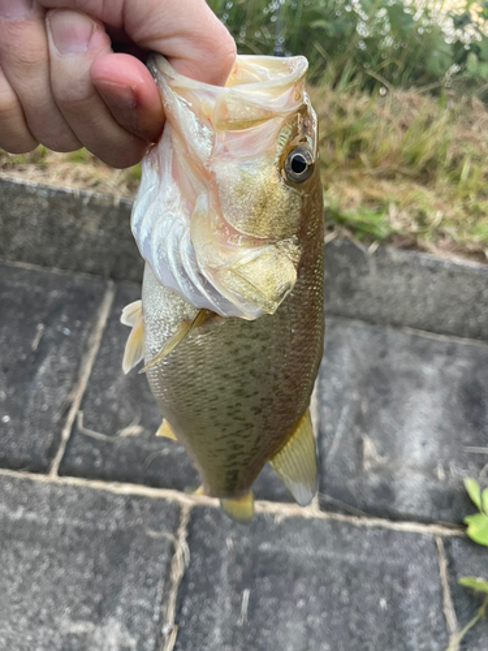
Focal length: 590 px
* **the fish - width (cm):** 6
